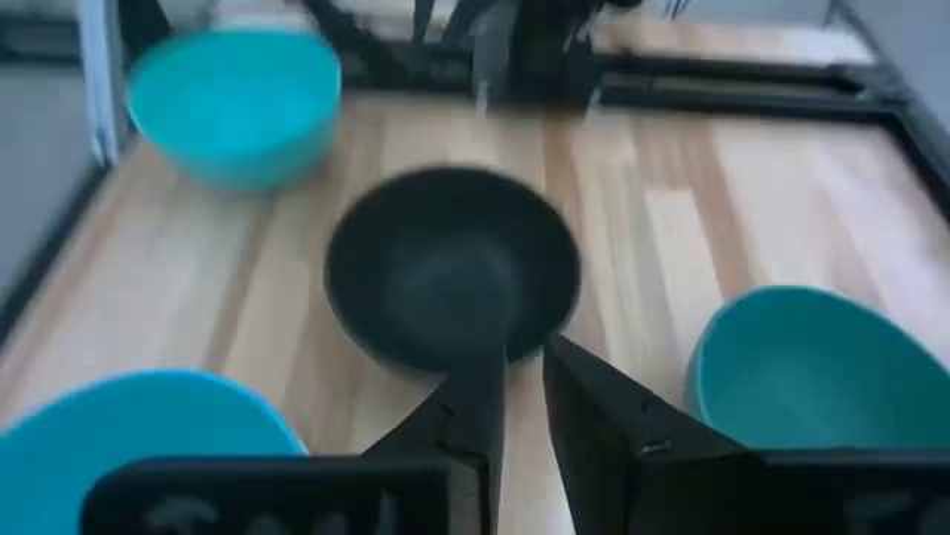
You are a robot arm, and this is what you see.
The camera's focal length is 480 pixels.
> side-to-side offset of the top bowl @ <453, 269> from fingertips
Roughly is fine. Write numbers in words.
left one inch
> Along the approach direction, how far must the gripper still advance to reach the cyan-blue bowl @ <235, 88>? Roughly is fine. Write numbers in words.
thirteen inches
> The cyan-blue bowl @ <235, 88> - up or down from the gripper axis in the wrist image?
up
